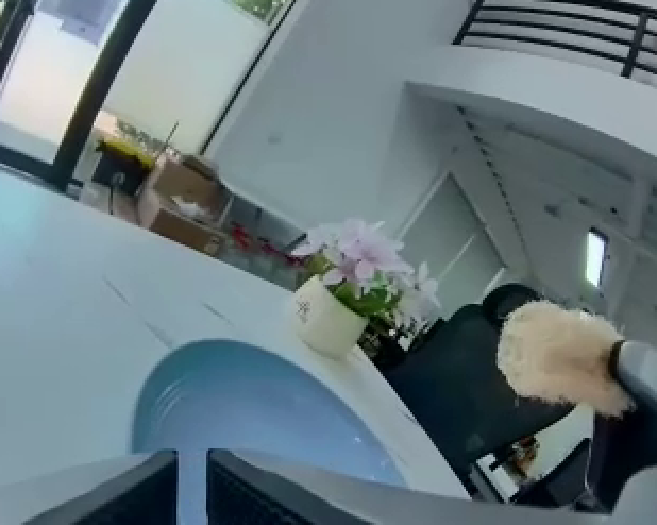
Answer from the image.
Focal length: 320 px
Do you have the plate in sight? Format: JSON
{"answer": true}
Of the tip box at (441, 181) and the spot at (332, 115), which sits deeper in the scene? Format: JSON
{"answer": null}
